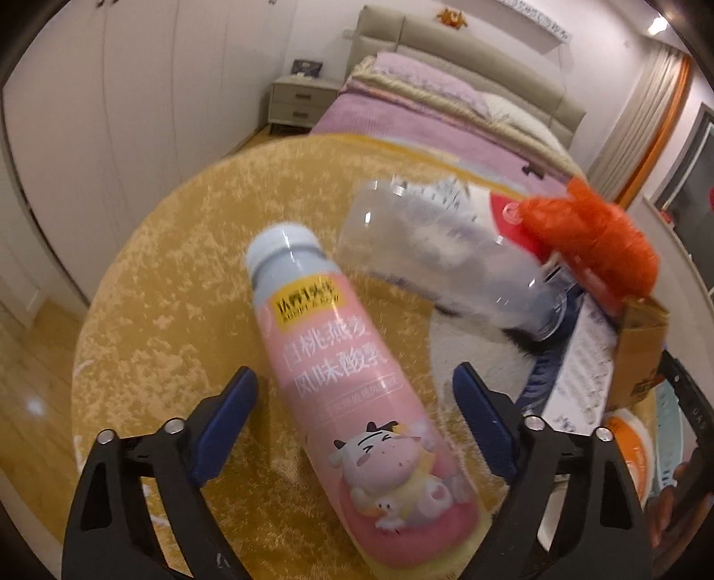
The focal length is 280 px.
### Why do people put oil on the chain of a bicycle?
Oil reduces friction and helps keep the chain from wearing out and rusting.

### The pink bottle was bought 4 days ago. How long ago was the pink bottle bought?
4 days ago

### Is the gap between the camera and the pink yogurt bottle at x=353, y=402 smaller than 0.2 m? Reply YES or NO.
YES

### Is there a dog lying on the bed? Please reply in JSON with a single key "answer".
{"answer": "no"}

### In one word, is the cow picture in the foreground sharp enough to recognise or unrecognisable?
Recognisable

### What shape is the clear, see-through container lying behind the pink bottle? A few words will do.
Roughly cylindrical, like a bottle

